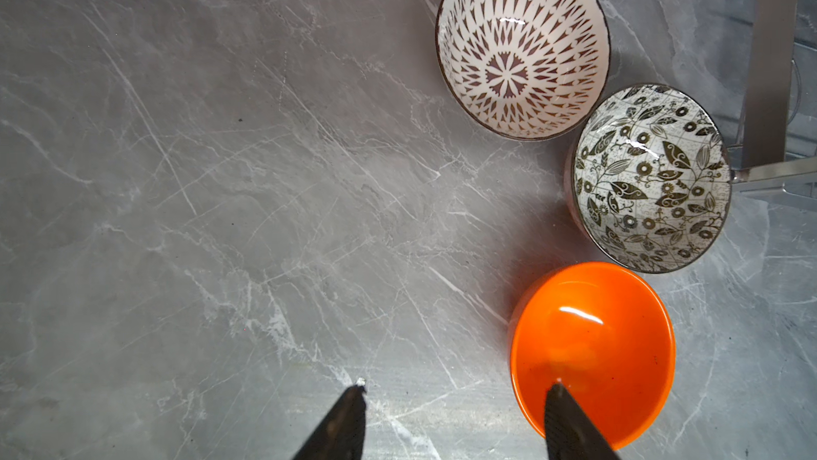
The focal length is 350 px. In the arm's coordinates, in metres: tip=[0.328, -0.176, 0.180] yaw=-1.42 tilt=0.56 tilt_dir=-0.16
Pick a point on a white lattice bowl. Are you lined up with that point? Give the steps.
White lattice bowl: pixel (521, 36)
Going straight down, the gripper lands at: (417, 297)
Gap right in the picture ~ 0.075 m
Gap up in the picture ~ 0.180 m
Picture right, in the arm's axes = (cos(yaw), sin(yaw)) = (cos(-1.42), sin(-1.42)) = (0.150, -0.989)
Picture up, in the arm's axes = (-sin(yaw), cos(yaw)) = (0.989, 0.150)
Move = gap right * picture right + gap up * picture up = 0.075 * (0.150, -0.989) + 0.180 * (0.989, 0.150) = (0.189, -0.047) m
New position = tip + move = (0.328, -0.176) + (0.189, -0.047) = (0.517, -0.223) m
Length of the move = sqrt(0.189**2 + (-0.047)**2) = 0.195 m
Lined up (within 0.02 m)? 0.195 >= 0.02, so no
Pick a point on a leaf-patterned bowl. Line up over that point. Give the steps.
Leaf-patterned bowl: pixel (648, 177)
Going straight down, the gripper lands at: (417, 297)
Gap right in the picture ~ 0.181 m
Gap up in the picture ~ 0.085 m
Picture right, in the arm's axes = (cos(yaw), sin(yaw)) = (cos(-1.42), sin(-1.42)) = (0.150, -0.989)
Picture up, in the arm's axes = (-sin(yaw), cos(yaw)) = (0.989, 0.150)
Move = gap right * picture right + gap up * picture up = 0.181 * (0.150, -0.989) + 0.085 * (0.989, 0.150) = (0.111, -0.166) m
New position = tip + move = (0.328, -0.176) + (0.111, -0.166) = (0.439, -0.342) m
Length of the move = sqrt(0.111**2 + (-0.166)**2) = 0.200 m
Already lined up (within 0.02 m)? 0.200 >= 0.02, so no
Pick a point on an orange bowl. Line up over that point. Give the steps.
Orange bowl: pixel (589, 326)
Going straight down, the gripper lands at: (417, 297)
Gap right in the picture ~ 0.123 m
Gap up in the picture ~ -0.020 m
Picture right, in the arm's axes = (cos(yaw), sin(yaw)) = (cos(-1.42), sin(-1.42)) = (0.150, -0.989)
Picture up, in the arm's axes = (-sin(yaw), cos(yaw)) = (0.989, 0.150)
Move = gap right * picture right + gap up * picture up = 0.123 * (0.150, -0.989) + (-0.020) * (0.989, 0.150) = (-0.001, -0.125) m
New position = tip + move = (0.328, -0.176) + (-0.001, -0.125) = (0.327, -0.301) m
Length of the move = sqrt((-0.001)**2 + (-0.125)**2) = 0.125 m
Already lined up (within 0.02 m)? 0.125 >= 0.02, so no
